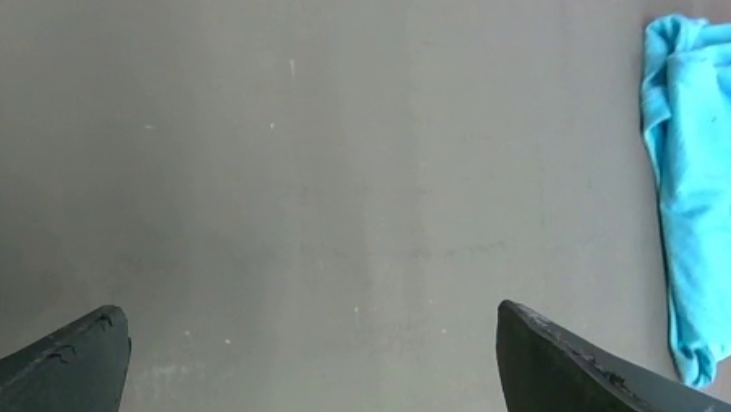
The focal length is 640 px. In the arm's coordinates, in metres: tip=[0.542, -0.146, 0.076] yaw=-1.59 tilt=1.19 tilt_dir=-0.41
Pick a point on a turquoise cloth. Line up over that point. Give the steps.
Turquoise cloth: pixel (726, 90)
Where the gripper would land: (189, 323)
Offset right in the picture ~ 0.408 m
Offset up in the picture ~ 0.169 m
Picture right, in the arm's axes = (cos(yaw), sin(yaw)) = (cos(-1.59), sin(-1.59)) = (-0.019, -1.000)
Picture up, in the arm's axes = (-sin(yaw), cos(yaw)) = (1.000, -0.019)
Move = offset right * picture right + offset up * picture up = 0.408 * (-0.019, -1.000) + 0.169 * (1.000, -0.019) = (0.161, -0.411) m
Goal = tip + move = (0.542, -0.146) + (0.161, -0.411) = (0.703, -0.557) m
Distance to move = sqrt(0.161**2 + (-0.411)**2) = 0.441 m
Lined up before the move (within 0.02 m)? 0.441 >= 0.02, so no
